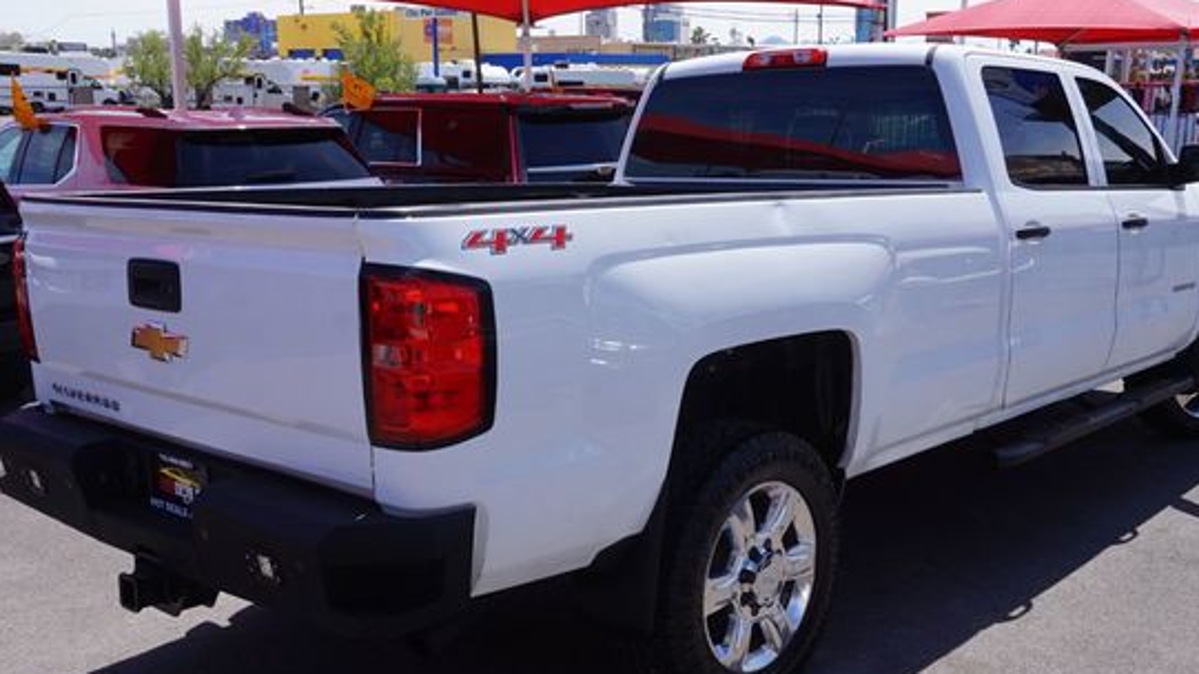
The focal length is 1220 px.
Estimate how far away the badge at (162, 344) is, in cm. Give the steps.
Edge pixels: (130, 333), (185, 353)
Real size ≈ 14.5 cm
Size in the image = sqrt((185 - 130)^2 + (353 - 333)^2) = 59 px
Depth = focal length * real size / size in the image = 1220 * 14.5 / 59 = 299.8 cm
